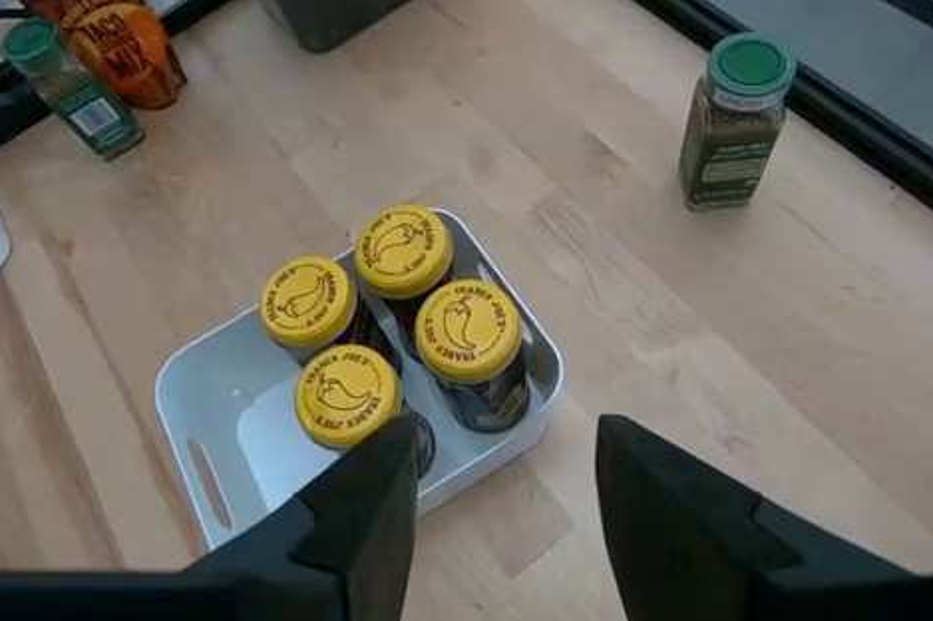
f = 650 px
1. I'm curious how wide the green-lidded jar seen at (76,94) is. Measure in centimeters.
4.1 centimeters
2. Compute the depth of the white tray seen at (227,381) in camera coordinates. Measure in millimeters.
398 millimeters
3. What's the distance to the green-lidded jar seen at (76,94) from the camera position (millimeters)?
485 millimeters
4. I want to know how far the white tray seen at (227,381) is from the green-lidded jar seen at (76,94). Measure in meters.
0.270 meters
